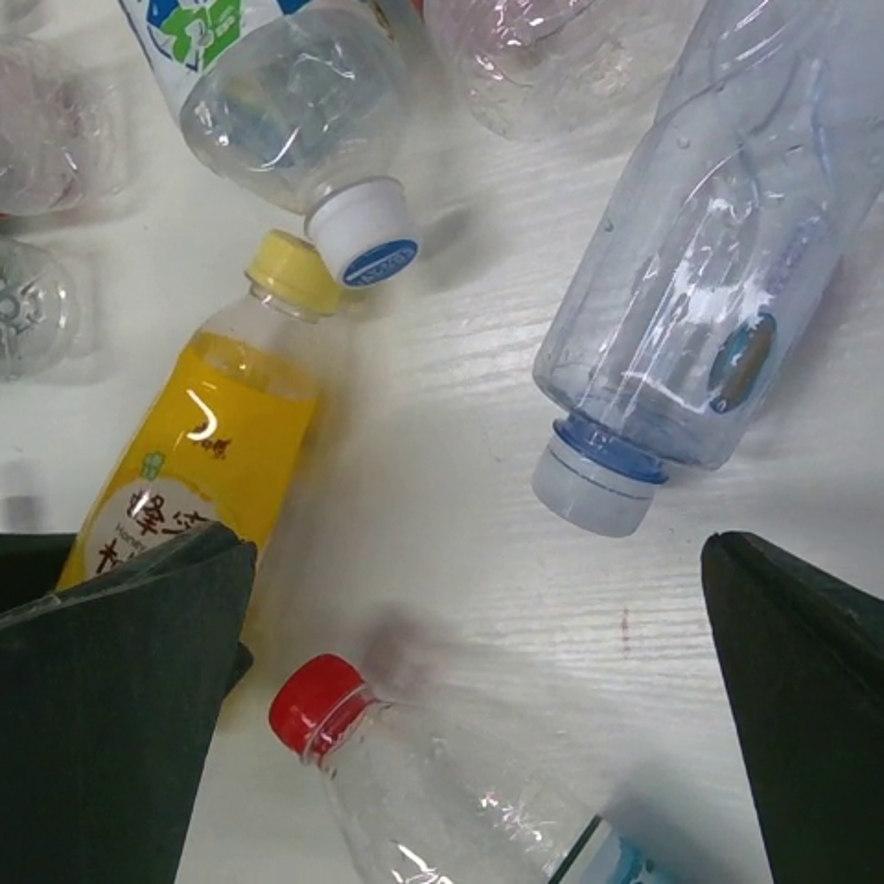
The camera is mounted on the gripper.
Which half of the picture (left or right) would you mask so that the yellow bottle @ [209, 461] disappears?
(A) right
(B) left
B

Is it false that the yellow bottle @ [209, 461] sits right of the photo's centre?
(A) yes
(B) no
A

